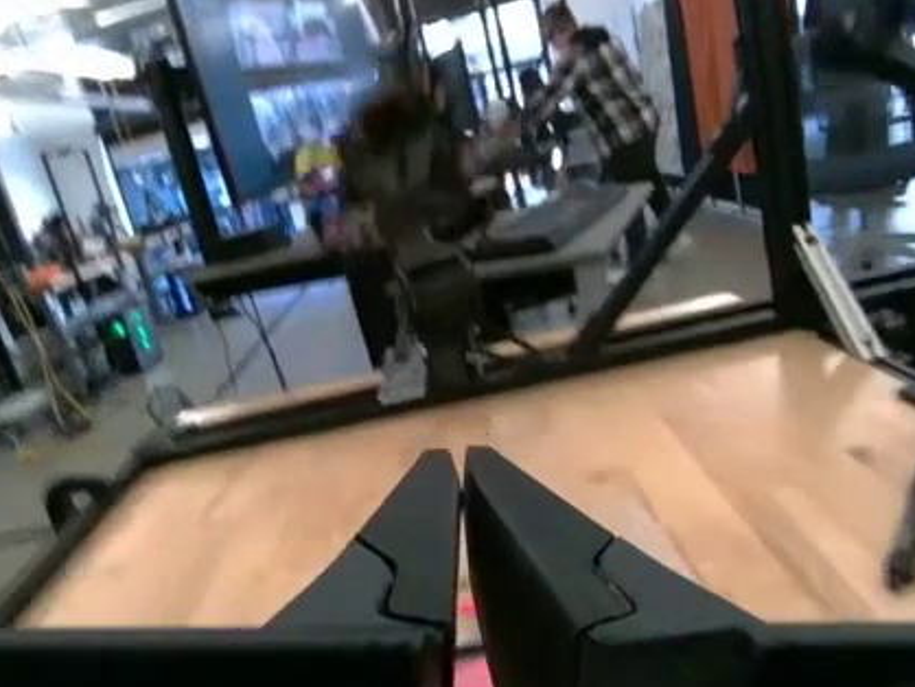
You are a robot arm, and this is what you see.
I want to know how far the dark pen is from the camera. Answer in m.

0.384

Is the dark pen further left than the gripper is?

no

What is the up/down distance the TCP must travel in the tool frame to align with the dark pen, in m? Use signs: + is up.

-0.178

